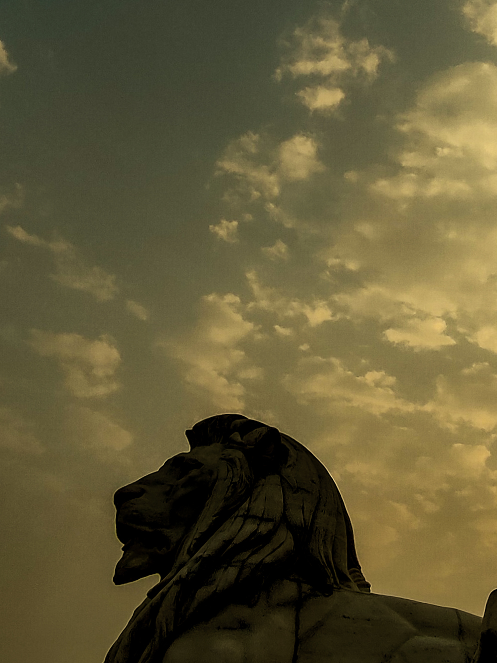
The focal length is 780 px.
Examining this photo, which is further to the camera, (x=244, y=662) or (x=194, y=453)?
(x=194, y=453)

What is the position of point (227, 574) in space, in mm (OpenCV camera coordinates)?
(-91, 1190, 3886)

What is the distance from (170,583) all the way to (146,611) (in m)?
0.16

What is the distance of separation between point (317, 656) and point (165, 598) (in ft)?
2.53

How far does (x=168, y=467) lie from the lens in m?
4.59

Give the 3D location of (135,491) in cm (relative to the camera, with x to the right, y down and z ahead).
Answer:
(-62, 90, 448)

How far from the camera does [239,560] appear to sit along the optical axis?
13.0 ft

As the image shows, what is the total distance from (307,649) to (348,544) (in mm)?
868

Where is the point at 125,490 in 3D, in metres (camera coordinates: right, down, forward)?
(-0.67, 0.90, 4.52)

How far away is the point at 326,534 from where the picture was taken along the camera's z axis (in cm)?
428

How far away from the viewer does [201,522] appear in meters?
4.21

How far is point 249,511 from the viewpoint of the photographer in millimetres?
4156

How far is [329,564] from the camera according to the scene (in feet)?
13.7

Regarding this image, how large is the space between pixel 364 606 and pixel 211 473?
1.08 meters

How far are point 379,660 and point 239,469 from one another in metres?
1.20

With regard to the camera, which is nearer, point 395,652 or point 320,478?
point 395,652

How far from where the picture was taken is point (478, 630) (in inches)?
161

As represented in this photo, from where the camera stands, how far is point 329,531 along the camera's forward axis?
4317 millimetres

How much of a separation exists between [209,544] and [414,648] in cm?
113

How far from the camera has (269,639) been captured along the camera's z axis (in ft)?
12.2
